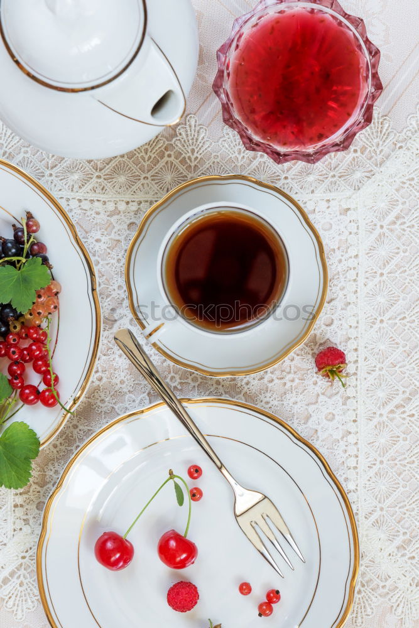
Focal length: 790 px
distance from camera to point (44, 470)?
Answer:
47.2 cm
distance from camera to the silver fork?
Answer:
46.3 cm
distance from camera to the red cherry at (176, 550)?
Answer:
45.1 cm
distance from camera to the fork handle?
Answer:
45.0 cm
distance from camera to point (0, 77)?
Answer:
35.8 cm
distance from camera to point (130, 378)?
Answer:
47.3 cm
